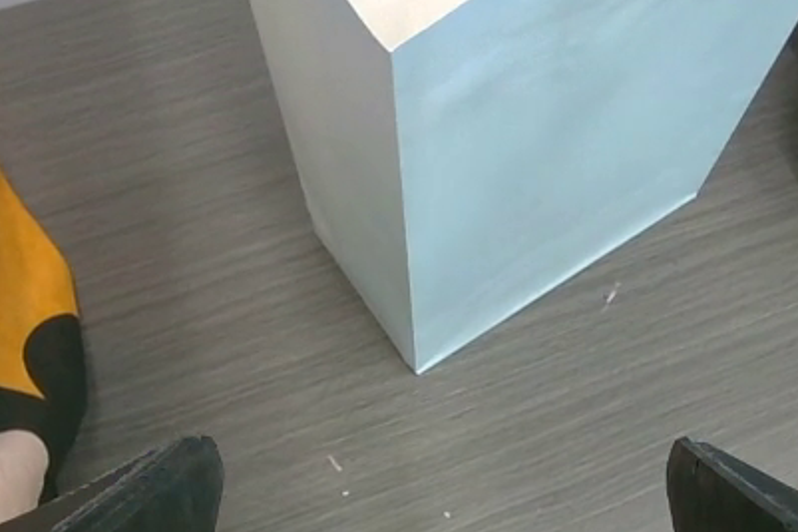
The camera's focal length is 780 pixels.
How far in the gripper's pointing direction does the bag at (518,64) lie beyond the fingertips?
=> 5.4in.
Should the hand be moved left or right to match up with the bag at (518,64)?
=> Right.
